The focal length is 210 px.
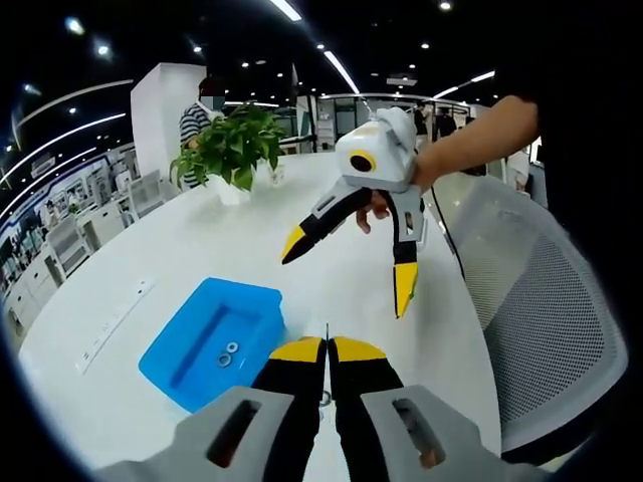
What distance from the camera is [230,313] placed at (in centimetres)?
27.0

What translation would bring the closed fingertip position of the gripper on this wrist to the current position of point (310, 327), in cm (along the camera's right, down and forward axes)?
(-2.2, 5.0, 13.6)

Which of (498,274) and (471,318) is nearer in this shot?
(471,318)

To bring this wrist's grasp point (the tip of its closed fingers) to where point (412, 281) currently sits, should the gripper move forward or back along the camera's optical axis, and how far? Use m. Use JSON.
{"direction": "forward", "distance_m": 0.064}

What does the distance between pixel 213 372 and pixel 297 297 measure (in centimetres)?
16.1

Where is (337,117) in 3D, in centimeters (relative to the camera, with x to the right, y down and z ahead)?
(32.4, -362.0, 546.4)

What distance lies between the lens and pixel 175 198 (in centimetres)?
93.0

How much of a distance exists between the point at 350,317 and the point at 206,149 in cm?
60.7

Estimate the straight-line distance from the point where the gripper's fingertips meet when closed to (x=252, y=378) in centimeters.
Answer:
12.7

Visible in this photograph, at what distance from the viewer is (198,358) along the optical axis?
200mm

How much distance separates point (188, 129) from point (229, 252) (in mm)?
1282

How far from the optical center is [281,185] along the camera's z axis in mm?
838

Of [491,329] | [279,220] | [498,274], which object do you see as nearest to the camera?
[491,329]

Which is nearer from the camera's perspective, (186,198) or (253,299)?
(253,299)

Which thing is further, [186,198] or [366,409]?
[186,198]

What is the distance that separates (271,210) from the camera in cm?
60.4

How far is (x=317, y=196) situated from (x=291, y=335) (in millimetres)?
511

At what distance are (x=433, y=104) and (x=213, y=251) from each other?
20.528 ft

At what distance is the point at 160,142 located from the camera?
2028mm

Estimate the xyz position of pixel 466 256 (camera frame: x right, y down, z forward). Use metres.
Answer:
(0.278, 0.030, 0.353)

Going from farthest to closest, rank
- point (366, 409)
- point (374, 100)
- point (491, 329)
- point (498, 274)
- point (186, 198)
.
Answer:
point (374, 100), point (186, 198), point (498, 274), point (491, 329), point (366, 409)

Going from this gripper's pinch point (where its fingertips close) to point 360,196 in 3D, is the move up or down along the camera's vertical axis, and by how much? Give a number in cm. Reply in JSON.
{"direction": "up", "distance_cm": 11.0}

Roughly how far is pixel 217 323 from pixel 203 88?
65.99 inches

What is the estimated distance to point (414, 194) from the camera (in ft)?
0.694

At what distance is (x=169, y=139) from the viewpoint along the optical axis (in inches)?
82.53

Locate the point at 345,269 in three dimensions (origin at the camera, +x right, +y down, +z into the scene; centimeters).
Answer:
(3.2, 4.6, 34.9)

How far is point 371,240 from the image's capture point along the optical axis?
424mm
